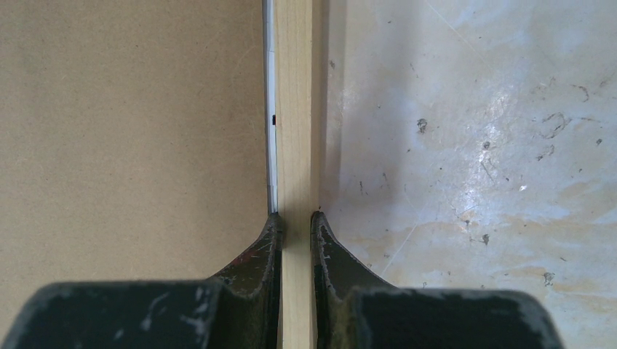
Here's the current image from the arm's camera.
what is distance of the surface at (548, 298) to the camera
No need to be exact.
13 cm
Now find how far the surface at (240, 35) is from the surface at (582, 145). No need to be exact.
14 cm
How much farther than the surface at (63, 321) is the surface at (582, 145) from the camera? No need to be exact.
8 cm
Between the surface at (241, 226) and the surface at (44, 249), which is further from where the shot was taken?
the surface at (44, 249)
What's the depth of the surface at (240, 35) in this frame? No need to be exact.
13 cm
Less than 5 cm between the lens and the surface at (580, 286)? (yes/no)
no
